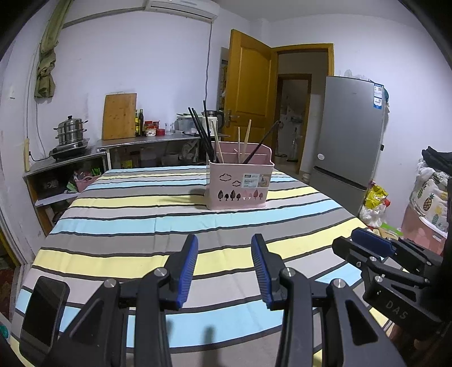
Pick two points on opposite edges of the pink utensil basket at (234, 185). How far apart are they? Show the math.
True size ≈ 14.3 cm
Opposite edges: (207, 174), (270, 180)
Size in the image = √((270 − 207)² + (180 − 174)²) = 63 px
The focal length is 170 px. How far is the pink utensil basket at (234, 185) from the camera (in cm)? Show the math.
Distance = focal length × true size / size in the image = 170 × 14.3 / 63 = 38.6 cm
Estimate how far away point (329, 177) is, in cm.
114.5
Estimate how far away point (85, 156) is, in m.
0.880
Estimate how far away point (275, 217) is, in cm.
37.1
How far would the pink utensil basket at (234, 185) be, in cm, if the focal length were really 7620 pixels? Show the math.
Distance = focal length × true size / size in the image = 7620 × 14.3 / 63 = 1729.6 cm
